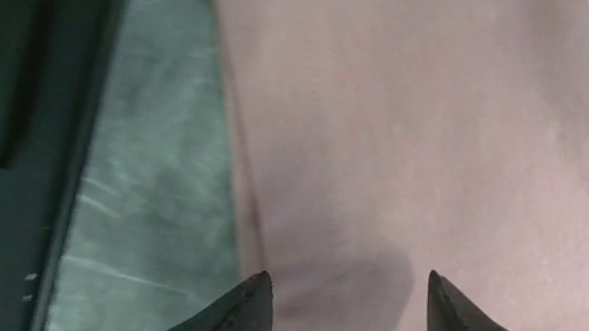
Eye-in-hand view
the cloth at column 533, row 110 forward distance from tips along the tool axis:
4.4 centimeters
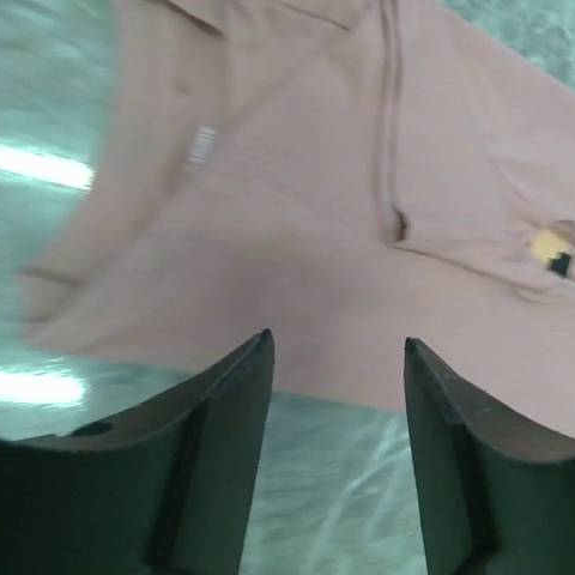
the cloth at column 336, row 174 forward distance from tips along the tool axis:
12.3 centimeters
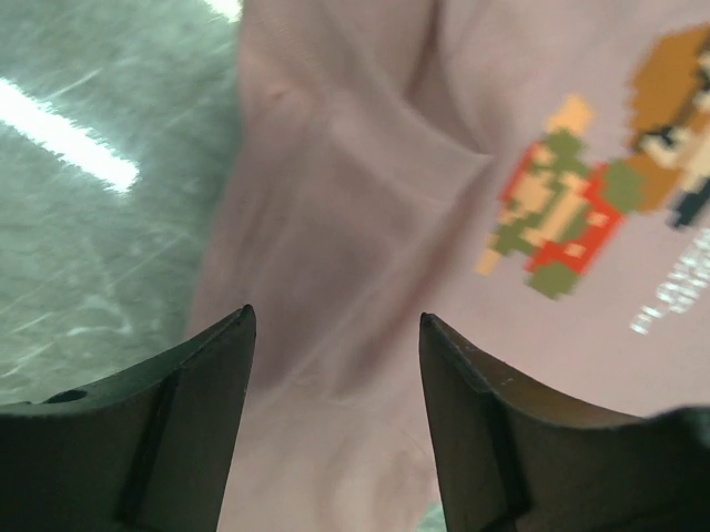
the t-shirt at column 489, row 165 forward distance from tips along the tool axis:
8.7 centimeters
